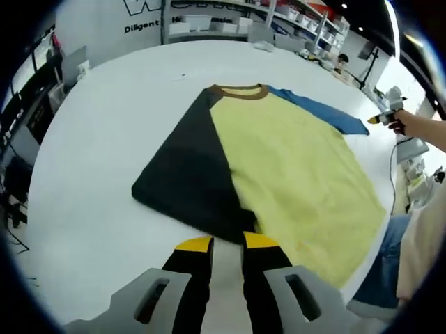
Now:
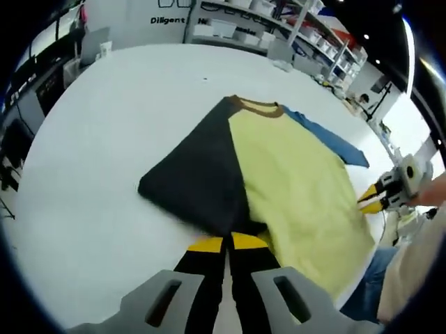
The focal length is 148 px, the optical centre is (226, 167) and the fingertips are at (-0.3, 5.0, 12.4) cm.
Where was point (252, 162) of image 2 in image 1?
[238, 148]
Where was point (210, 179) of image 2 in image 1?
[196, 173]
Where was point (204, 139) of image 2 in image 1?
[187, 134]
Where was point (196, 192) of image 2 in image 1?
[183, 190]
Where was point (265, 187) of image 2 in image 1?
[253, 171]
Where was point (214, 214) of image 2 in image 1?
[203, 209]
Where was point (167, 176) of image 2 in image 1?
[155, 178]
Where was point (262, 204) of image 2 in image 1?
[251, 189]
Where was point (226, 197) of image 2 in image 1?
[214, 189]
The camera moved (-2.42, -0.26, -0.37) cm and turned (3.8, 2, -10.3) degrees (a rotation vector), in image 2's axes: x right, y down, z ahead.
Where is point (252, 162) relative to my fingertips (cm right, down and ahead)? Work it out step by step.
Match in image 1: (238, 148)
Lens distortion: small
With the camera's turn undone = (238, 148) rotated by (-3.8, -2, 10.3) degrees = (235, 160)
Parallax in x = 235 − 252 = -17 px
Pixels from centre = 235 − 226 = 9 px
Depth = (focal length × move right − pixels from centre × move ahead) / parallax = (148 × (-2.42) − 9 × (-0.37)) / (-17) = (-358.16 − (-3.33)) / (-17) = -354.83 / (-17) = 20.9 cm
Right of the camera = (x − centre x) × depth / focal length = (252 − 226) × 20.9 / 148 = 3.7 cm
Down from the camera = (y − centre y) × depth / focal length = (162 − 167) × 20.9 / 148 = -0.7 cm
From the fingertips = (right, down, depth) − fingertips = (3.7, -0.7, 20.9) − (-0.3, 5.0, 12.4) = (4.0, -5.7, 8.5) cm
Between the fingers? no
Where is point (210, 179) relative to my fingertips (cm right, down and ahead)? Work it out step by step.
Match in image 1: (196, 173)
Lens distortion: small
With the camera's turn undone = (196, 173) rotated by (-3.8, -2, 10.3) degrees = (189, 177)
Parallax in x = 189 − 210 = -21 px
Pixels from centre = 189 − 226 = -37 px
Depth = (focal length × move right − pixels from centre × move ahead) / parallax = (148 × (-2.42) − (-37) × (-0.37)) / (-21) = (-358.16 − 13.69) / (-21) = -371.85 / (-21) = 17.7 cm
Right of the camera = (x − centre x) × depth / focal length = (210 − 226) × 17.7 / 148 = -1.9 cm
Down from the camera = (y − centre y) × depth / focal length = (179 − 167) × 17.7 / 148 = 1.4 cm
From the fingertips = (right, down, depth) − fingertips = (-1.9, 1.4, 17.7) − (-0.3, 5.0, 12.4) = (-1.6, -3.6, 5.3) cm
Between the fingers? no
